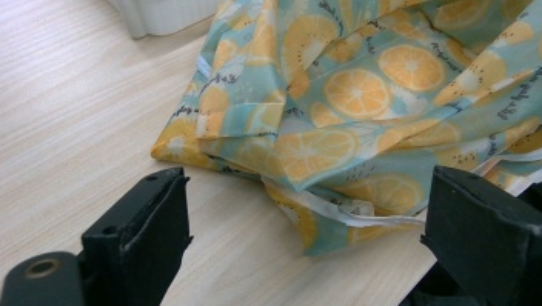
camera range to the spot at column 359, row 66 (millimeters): 250
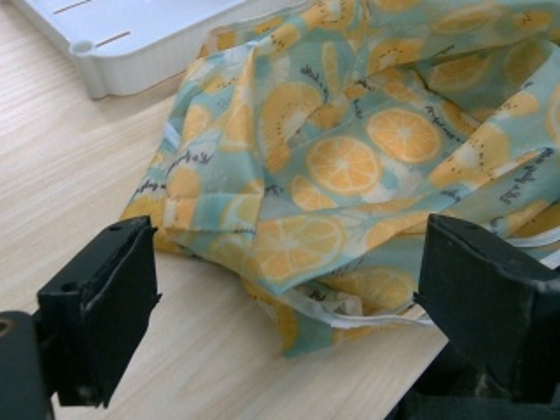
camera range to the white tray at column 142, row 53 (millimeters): 243
